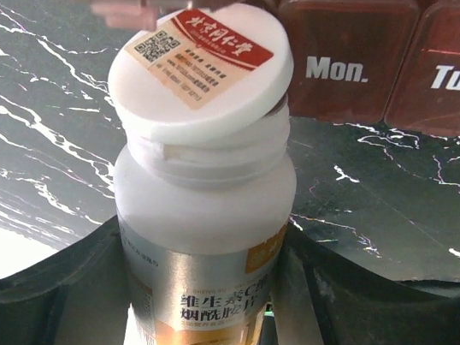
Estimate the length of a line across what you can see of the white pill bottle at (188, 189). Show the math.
True span ≈ 4.6 cm
Endpoints: (114, 192), (294, 187)
Span in the image = √((294 − 114)² + (192 − 187)²) = 180 px
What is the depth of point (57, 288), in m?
0.071
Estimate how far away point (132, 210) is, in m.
0.090
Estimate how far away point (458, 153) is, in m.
0.134
